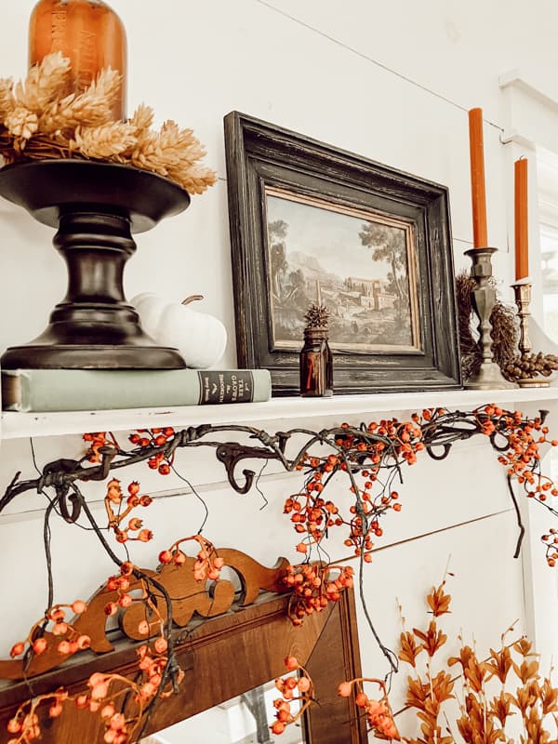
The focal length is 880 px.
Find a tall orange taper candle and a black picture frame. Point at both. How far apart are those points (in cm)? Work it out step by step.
Tall orange taper candle: pixel (478, 178), depth ≈ 111.0 cm
Black picture frame: pixel (350, 195), depth ≈ 103.6 cm
Gap across the image ≈ 17.3 cm
Depth gap = 111.0 - 103.6 = 7.4 cm
Total distance = √(gap across the image² + depth gap²) = √(17.3² + 7.4²) = 18.8 cm
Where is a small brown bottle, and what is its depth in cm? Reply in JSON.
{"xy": [316, 355], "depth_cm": 87.5}
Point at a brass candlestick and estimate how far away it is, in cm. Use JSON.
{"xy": [484, 314], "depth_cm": 113.5}
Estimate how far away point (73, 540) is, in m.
0.84
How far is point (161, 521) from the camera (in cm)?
89.0
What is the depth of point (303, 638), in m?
0.97
